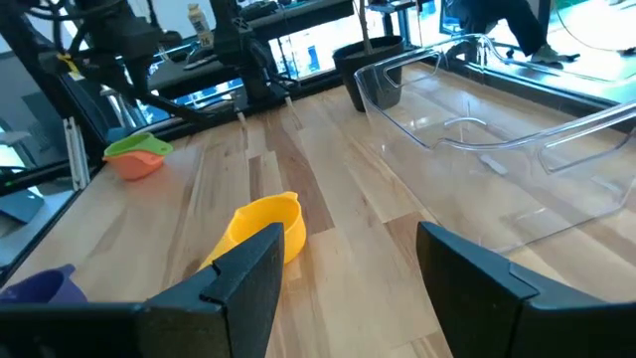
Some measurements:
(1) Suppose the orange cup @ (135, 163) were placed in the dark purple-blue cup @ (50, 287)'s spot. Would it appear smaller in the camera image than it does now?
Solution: no
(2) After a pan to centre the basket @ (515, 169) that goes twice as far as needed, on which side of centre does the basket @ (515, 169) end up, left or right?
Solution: left
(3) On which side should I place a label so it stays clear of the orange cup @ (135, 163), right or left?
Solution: right
